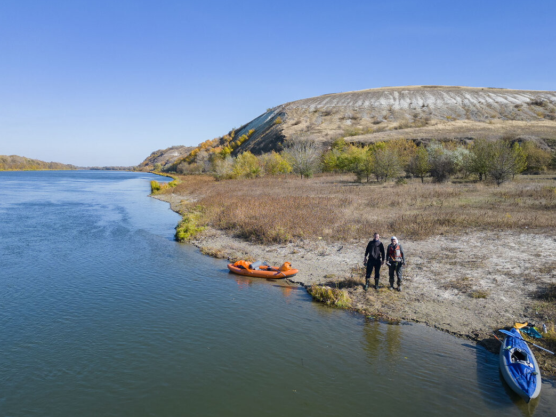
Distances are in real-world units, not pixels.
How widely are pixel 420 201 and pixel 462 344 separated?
74.6ft

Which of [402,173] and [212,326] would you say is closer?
[212,326]

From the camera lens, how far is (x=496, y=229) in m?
21.9

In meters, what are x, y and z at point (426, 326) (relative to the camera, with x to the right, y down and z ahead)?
(5.06, 4.03, 12.01)

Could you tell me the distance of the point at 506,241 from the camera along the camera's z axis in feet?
63.6

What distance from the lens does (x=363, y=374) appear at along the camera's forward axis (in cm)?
958

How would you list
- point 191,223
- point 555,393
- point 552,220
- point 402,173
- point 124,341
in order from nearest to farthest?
point 555,393 → point 124,341 → point 552,220 → point 191,223 → point 402,173

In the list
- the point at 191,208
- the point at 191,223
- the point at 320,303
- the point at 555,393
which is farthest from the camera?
the point at 191,208

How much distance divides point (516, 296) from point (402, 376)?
264 inches

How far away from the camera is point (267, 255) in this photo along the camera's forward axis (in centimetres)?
2070

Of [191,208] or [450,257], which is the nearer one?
[450,257]

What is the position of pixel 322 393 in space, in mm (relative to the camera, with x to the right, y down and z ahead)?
(1114, 4600, 8779)

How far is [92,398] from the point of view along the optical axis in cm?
865

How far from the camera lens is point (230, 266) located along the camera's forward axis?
61.2 feet

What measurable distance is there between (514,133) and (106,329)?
81.8 meters

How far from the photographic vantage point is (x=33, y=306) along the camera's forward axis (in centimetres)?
1422

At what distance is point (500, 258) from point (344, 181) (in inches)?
1581

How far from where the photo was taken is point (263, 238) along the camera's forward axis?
23.4m

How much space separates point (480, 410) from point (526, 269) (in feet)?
31.3

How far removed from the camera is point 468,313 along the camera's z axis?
1242cm

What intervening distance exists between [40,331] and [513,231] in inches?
947

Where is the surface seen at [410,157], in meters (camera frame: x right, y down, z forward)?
(21.52, -8.27, 57.29)

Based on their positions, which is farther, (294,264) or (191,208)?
(191,208)
